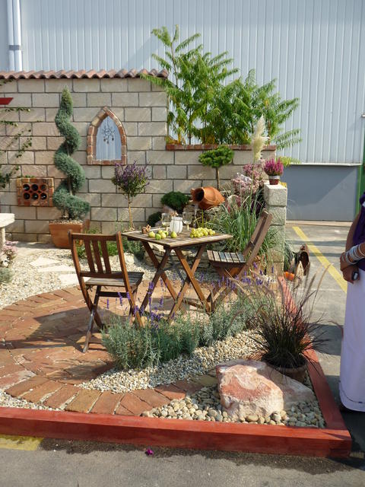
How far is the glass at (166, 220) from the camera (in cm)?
450.2
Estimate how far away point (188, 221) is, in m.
4.107
